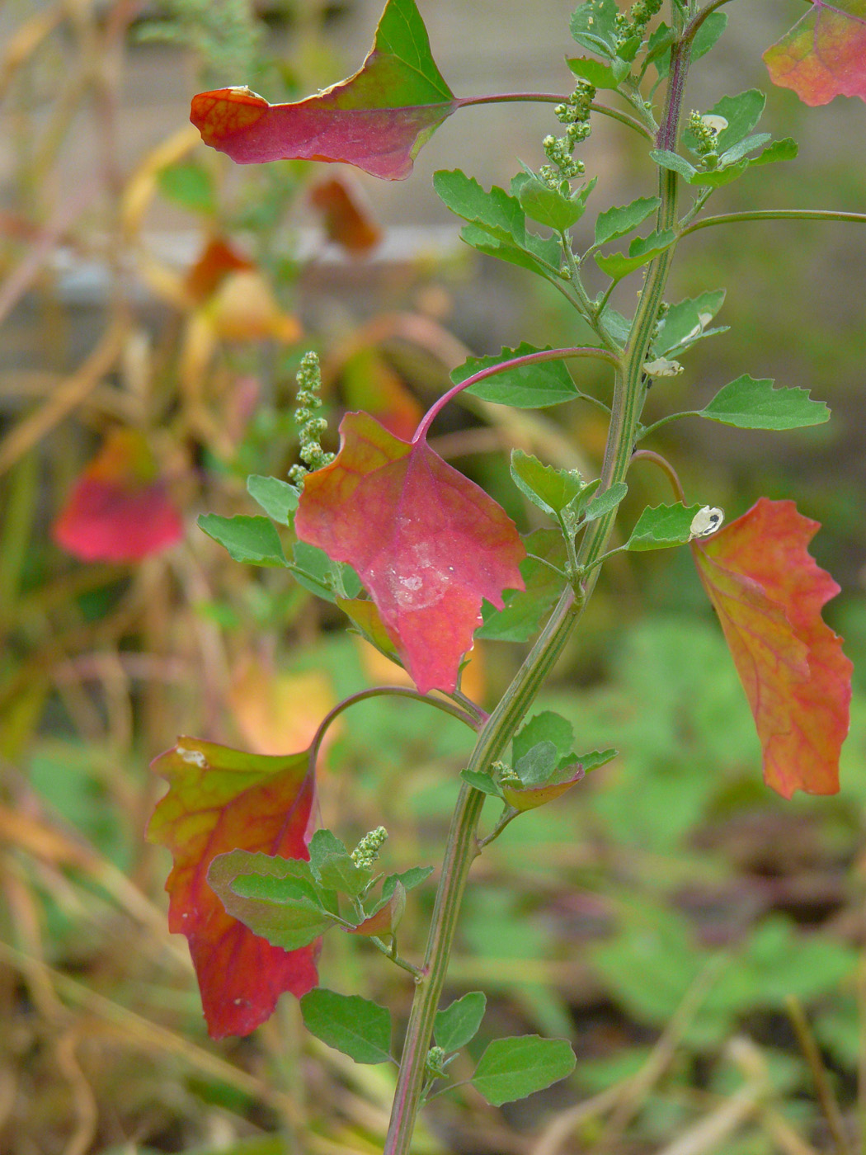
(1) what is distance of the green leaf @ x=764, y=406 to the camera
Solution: Roughly 32.0 centimetres
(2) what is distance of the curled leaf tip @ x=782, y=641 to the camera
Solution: Roughly 32.3 centimetres
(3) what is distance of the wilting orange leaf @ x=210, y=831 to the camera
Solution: Roughly 34.1 centimetres
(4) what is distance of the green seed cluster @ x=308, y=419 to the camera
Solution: Roughly 32.9 centimetres
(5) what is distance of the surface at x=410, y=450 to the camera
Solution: Roughly 30.1 centimetres
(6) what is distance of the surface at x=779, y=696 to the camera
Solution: Roughly 32.8 centimetres
